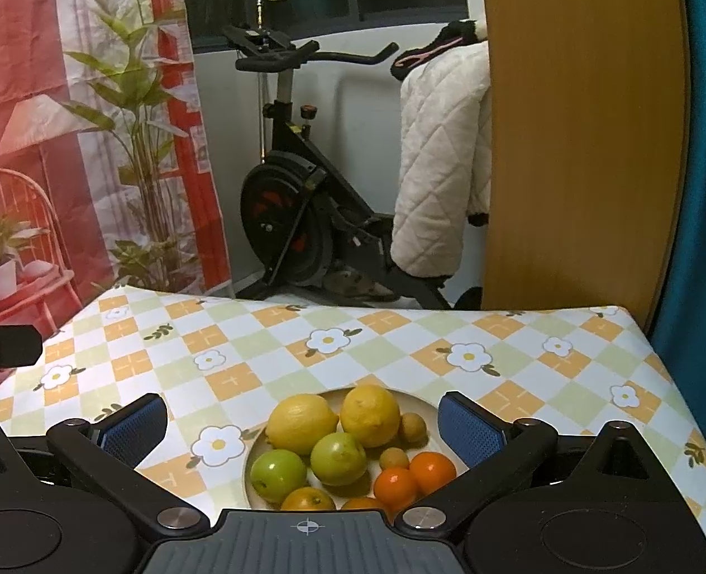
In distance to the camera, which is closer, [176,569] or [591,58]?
[176,569]

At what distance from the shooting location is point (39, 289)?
2.798 ft

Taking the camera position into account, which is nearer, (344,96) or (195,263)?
(195,263)

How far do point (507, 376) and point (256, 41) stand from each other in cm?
127.1

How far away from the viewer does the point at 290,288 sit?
1616 mm

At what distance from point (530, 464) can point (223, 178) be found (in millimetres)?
1671

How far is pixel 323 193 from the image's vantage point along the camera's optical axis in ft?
4.296

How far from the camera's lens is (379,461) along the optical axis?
34.1 centimetres

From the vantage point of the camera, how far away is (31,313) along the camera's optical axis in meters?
0.843

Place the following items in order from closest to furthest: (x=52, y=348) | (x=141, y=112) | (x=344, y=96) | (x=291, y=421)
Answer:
1. (x=291, y=421)
2. (x=52, y=348)
3. (x=141, y=112)
4. (x=344, y=96)

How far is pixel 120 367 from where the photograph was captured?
494 mm

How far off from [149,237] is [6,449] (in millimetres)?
1163

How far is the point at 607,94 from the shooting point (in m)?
0.457

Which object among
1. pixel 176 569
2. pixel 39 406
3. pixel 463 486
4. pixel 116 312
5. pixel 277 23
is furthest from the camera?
pixel 277 23

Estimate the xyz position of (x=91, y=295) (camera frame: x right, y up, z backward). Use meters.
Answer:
(-0.708, -0.019, -0.978)

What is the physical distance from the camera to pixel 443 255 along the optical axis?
903mm

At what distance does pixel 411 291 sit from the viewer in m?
1.246

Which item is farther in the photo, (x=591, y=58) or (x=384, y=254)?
(x=384, y=254)

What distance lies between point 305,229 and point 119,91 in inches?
29.67

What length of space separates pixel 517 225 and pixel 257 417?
49.4 centimetres

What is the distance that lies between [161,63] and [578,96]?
1.026 m

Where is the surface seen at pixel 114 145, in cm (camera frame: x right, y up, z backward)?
(-61.7, 38.3, -92.5)

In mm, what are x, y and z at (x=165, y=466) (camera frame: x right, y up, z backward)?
(-183, -180, -357)
